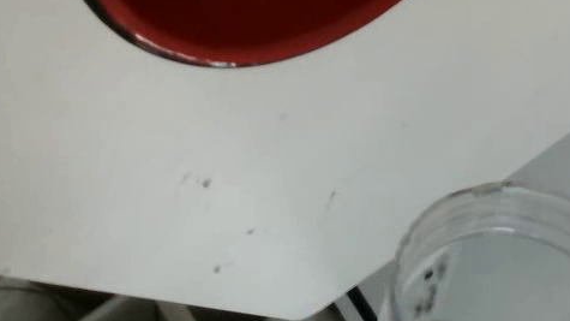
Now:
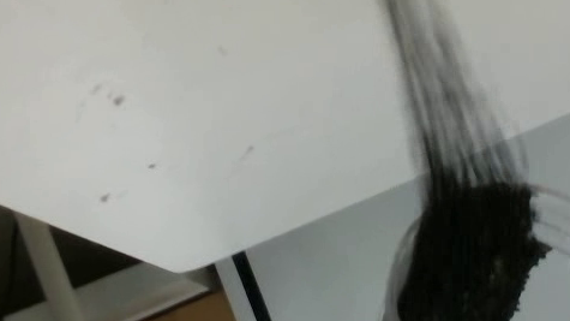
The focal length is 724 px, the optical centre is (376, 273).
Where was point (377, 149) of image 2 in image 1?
[454, 164]
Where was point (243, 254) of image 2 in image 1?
[356, 289]
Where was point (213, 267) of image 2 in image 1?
[333, 306]
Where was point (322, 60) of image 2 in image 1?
[376, 100]
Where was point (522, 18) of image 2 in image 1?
[562, 7]
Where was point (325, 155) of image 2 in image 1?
[405, 182]
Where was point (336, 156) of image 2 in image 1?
[416, 181]
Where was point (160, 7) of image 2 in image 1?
[220, 96]
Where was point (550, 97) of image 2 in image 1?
out of view
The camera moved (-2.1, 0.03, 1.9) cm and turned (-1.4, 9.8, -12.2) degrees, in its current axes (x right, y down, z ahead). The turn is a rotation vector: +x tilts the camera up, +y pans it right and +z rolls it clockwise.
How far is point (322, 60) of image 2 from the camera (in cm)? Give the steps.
Match in image 1: (376, 100)
Lens distortion: small
With the camera's turn undone = (376, 100) rotated by (1.4, -9.8, 12.2) degrees = (291, 70)
Disparity in x = 291 - 322 = -31 px
Pixels from centre = 291 - 376 = -85 px
Depth = (focal length * move right - pixels from centre * move ahead) / disparity = (724 * (-2.1) - (-85) * 1.9) / (-31) = (-1520.4 - (-161.5)) / (-31) = -1358.9 / (-31) = 43.8 cm
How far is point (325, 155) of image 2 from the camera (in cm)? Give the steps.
Match in image 1: (405, 182)
Lens distortion: small
With the camera's turn undone = (405, 182) rotated by (1.4, -9.8, 12.2) degrees = (302, 159)
Disparity in x = 302 - 325 = -23 px
Pixels from centre = 302 - 376 = -74 px
Depth = (focal length * move right - pixels from centre * move ahead) / disparity = (724 * (-2.1) - (-74) * 1.9) / (-23) = (-1520.4 - (-140.6)) / (-23) = -1379.8 / (-23) = 60.0 cm
